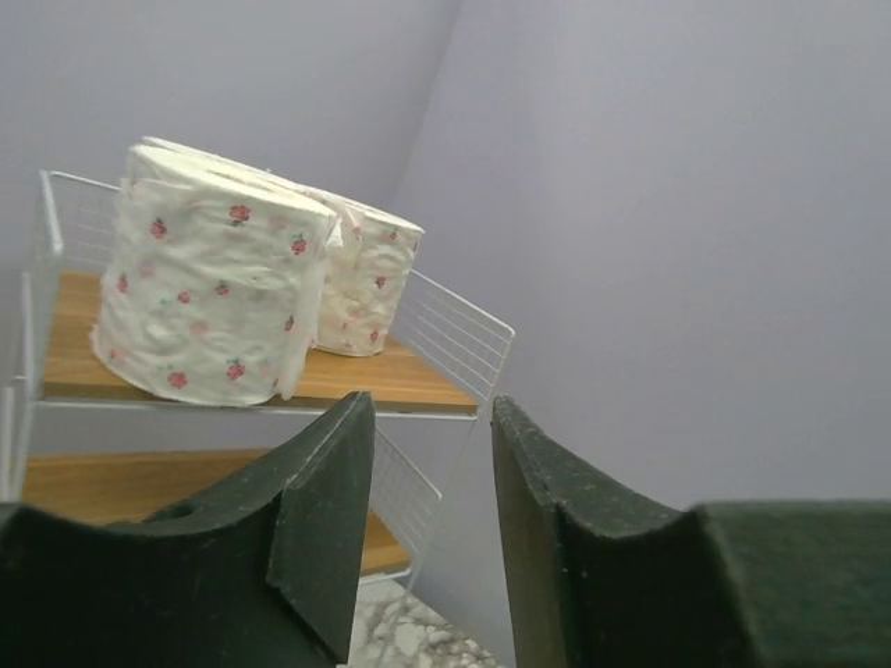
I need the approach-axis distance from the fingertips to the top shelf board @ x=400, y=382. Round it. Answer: ~17 centimetres
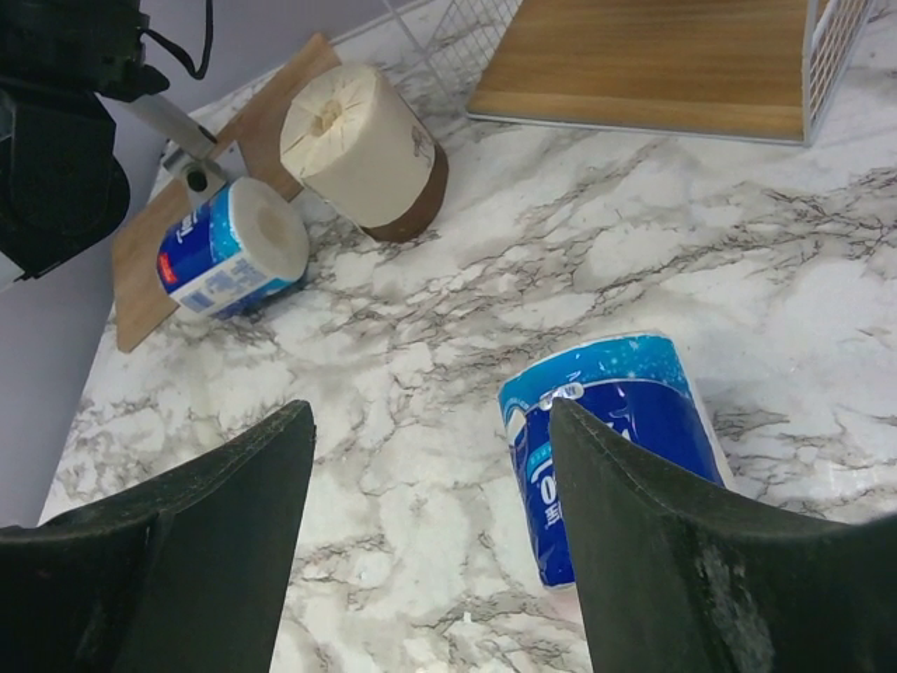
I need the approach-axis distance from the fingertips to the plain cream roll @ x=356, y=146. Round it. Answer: ~31 centimetres
